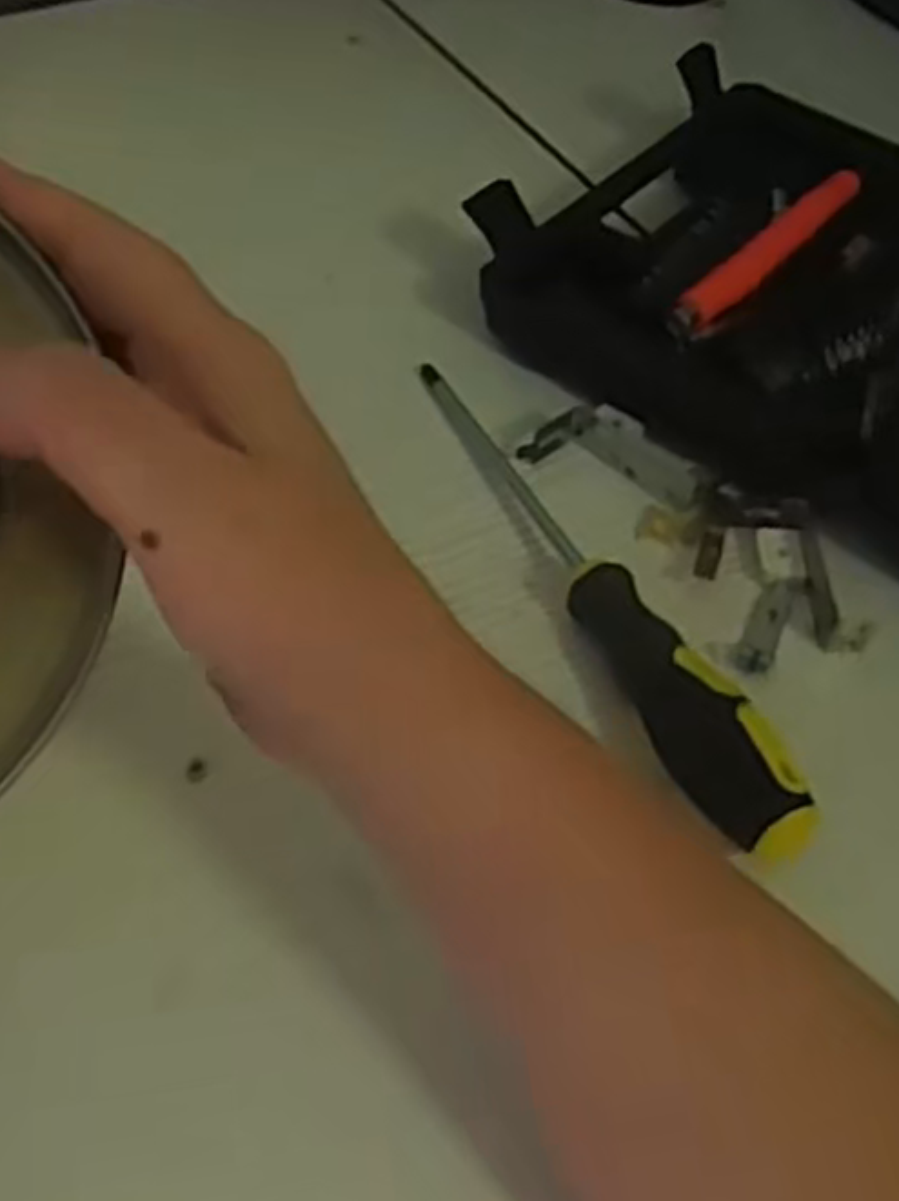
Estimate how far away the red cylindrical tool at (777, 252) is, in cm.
50.8
